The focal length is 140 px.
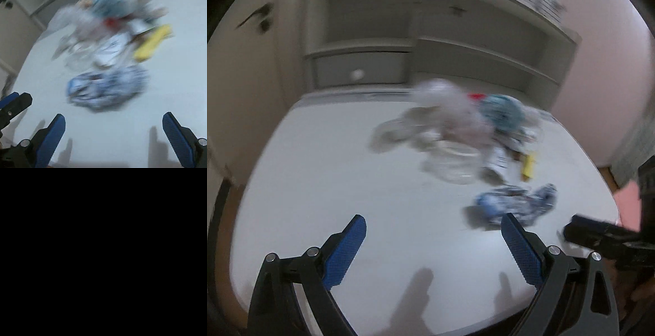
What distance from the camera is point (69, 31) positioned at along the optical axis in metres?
0.399

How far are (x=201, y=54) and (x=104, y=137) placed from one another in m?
0.181

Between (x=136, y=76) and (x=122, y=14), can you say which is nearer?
(x=136, y=76)

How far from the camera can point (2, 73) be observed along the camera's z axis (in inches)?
46.76

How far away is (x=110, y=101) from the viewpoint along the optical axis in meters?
0.184

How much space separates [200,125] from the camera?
116mm

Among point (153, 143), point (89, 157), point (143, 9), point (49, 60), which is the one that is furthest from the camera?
point (49, 60)

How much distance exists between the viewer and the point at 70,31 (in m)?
0.392

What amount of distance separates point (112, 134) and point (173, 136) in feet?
0.315

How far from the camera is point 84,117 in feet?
0.680

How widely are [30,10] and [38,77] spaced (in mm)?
345

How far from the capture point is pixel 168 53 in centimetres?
18.2

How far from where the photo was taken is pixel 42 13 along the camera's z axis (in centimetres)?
46.1

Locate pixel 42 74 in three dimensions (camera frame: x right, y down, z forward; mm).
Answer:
(-176, -26, 357)

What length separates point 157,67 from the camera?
0.591 feet

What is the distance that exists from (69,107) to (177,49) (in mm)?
206

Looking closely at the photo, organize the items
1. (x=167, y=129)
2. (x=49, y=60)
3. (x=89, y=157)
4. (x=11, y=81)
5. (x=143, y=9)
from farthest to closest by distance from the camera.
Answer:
(x=11, y=81) > (x=49, y=60) > (x=143, y=9) > (x=89, y=157) > (x=167, y=129)

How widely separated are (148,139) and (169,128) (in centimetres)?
5.3

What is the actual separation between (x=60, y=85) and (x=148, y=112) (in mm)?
197

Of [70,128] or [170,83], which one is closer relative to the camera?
[170,83]

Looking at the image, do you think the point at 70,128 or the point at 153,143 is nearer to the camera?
the point at 153,143

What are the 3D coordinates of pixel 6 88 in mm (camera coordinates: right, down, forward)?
(-1100, 64, 1230)

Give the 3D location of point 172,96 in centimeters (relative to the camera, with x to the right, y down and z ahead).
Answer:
(8.6, 1.6, 15.1)
